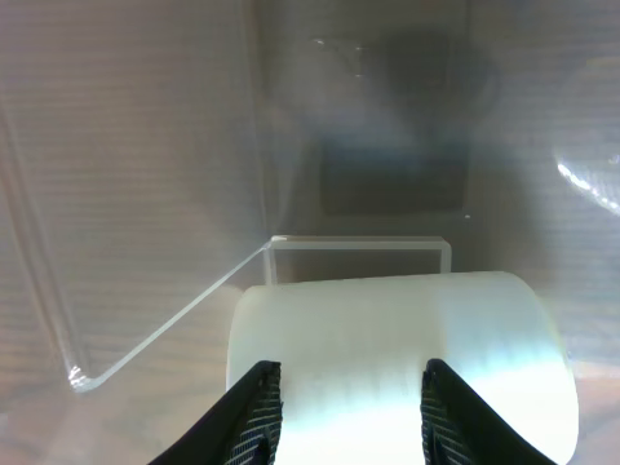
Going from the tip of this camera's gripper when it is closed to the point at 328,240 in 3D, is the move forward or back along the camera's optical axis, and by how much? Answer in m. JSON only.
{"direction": "forward", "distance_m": 0.065}

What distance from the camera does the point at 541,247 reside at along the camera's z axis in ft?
0.477

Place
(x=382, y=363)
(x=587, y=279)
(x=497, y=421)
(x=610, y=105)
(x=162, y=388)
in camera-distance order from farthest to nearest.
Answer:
(x=162, y=388)
(x=587, y=279)
(x=610, y=105)
(x=382, y=363)
(x=497, y=421)

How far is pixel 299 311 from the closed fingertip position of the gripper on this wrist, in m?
0.024

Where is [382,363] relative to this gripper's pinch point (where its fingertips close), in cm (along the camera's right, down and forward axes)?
(1.1, -0.2, 0.6)

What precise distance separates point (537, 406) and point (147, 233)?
0.491ft

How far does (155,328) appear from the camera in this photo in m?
0.192

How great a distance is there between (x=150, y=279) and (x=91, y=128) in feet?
0.209

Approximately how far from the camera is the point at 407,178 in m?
0.146

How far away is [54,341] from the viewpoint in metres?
0.205

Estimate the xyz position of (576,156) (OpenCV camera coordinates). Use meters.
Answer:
(0.089, -0.025, 0.132)

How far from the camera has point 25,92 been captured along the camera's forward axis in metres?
0.162

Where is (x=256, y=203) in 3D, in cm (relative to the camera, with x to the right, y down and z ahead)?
(-2.0, -1.1, 16.0)

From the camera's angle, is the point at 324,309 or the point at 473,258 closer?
the point at 324,309

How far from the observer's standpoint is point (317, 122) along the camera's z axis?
0.145m

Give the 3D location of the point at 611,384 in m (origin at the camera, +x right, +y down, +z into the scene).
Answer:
(0.122, 0.062, 0.159)

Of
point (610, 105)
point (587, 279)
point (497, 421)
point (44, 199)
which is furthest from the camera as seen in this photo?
point (44, 199)

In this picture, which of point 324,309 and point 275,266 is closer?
point 324,309

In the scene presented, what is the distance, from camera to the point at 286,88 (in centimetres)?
14.3

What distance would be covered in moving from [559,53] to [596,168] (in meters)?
0.040

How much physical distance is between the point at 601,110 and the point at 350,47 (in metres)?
0.083

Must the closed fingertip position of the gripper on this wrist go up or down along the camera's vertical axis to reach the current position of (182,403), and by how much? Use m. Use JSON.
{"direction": "down", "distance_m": 0.048}

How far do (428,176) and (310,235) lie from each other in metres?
0.049

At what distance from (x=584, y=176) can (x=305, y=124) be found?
0.096 meters

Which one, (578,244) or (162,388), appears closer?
(578,244)

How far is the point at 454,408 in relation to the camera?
6.8 cm

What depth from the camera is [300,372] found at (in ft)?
0.329
